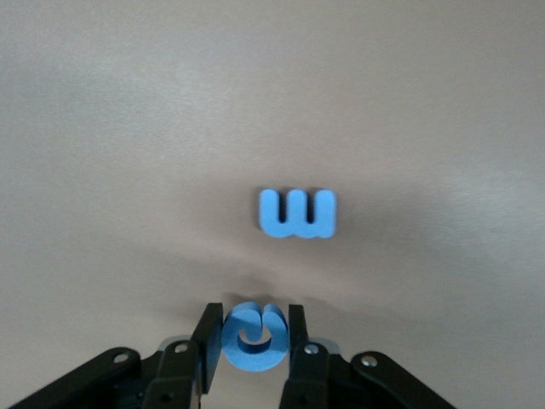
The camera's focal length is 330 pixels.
1. Please give distance of the round blue letter near [252, 337] from point [377, 173]. A rough figure will do. Write numbers in words.
four inches
2. Which is the closer of the two, point [15, 289] or the round blue letter near [252, 337]?
the round blue letter near [252, 337]
3. I need to know which of point [147, 391] and point [10, 166] is farther from the camera.
point [10, 166]
